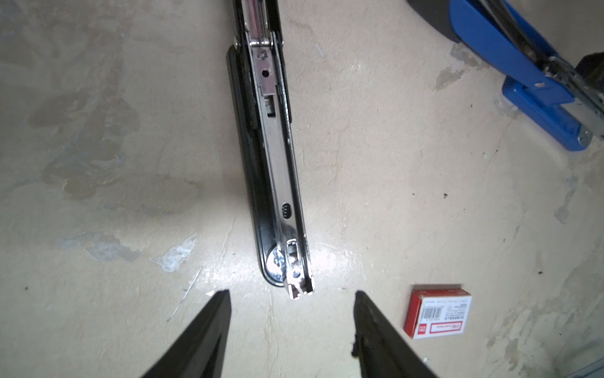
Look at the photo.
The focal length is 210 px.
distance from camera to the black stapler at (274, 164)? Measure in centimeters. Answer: Its depth is about 12.1 cm.
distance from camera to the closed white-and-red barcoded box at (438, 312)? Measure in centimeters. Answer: Its depth is about 20.2 cm.
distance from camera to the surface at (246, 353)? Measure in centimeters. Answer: Its depth is about 16.1 cm.
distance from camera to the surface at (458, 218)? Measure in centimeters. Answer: Its depth is about 20.7 cm.
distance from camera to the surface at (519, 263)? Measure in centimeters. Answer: Its depth is about 24.7 cm.
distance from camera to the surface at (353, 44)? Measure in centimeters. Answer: Its depth is about 15.1 cm.
